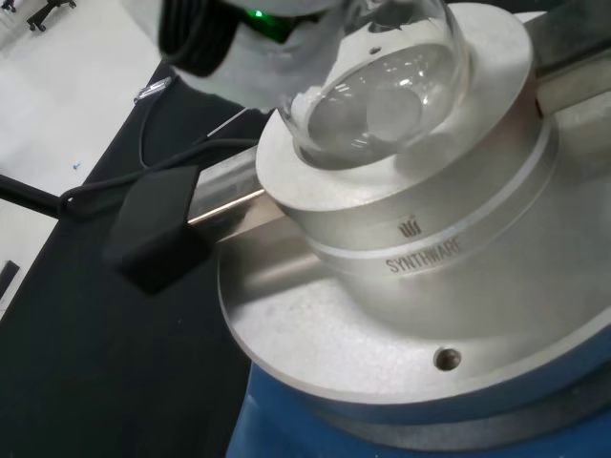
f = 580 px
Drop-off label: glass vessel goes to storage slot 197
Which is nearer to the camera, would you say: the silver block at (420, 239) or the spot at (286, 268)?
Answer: silver block at (420, 239)
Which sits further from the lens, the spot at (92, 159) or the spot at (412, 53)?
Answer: spot at (92, 159)
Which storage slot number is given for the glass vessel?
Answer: The glass vessel goes to storage slot 197.
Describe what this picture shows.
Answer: A clear round-bottomed glass vessel sits in a silver metal holder with a black-tipped handle, on top of a blue base beside a black surface.
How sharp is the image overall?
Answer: Slightly soft and blurry
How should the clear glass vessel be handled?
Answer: Gently, since glass can break
